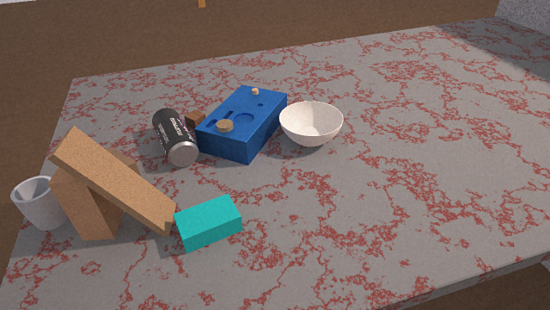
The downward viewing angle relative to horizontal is 39 deg.
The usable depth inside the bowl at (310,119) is 42 millimetres.
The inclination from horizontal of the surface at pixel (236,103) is 0 deg.
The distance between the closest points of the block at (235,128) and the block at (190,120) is 37 millimetres.
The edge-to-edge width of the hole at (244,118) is 37 millimetres.
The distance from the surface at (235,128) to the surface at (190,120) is 130 millimetres.
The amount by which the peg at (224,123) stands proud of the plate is 9 millimetres.
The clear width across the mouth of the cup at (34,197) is 44 millimetres.
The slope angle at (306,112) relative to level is 59 deg.
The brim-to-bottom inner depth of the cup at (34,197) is 59 millimetres.
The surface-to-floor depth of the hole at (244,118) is 5 millimetres.
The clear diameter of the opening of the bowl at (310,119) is 114 millimetres.
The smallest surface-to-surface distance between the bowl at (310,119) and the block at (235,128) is 14 millimetres.
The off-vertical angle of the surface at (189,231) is 89 deg.
